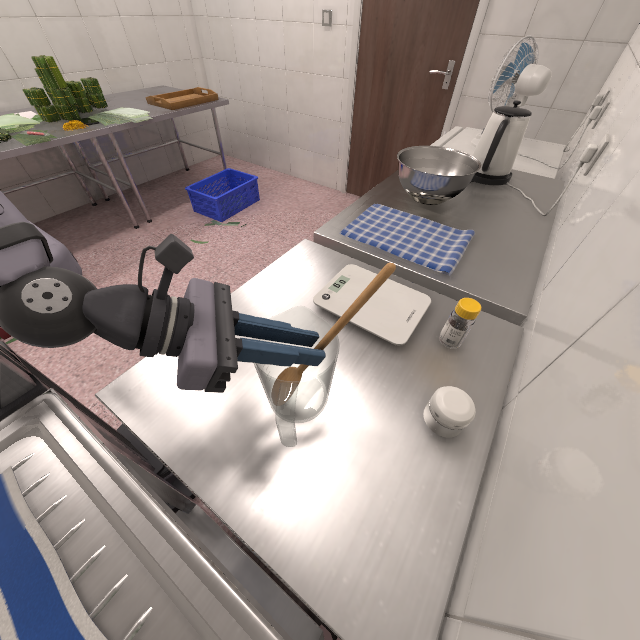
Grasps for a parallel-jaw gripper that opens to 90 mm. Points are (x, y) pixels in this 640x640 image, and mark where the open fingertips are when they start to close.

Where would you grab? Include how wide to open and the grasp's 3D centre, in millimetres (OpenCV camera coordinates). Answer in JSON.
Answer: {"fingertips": [[424, 393], [473, 432]], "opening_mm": 84, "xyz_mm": [198, 142, 447]}

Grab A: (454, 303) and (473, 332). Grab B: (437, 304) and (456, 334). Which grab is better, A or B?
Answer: A

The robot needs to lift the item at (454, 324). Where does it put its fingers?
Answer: [[445, 310], [480, 326]]

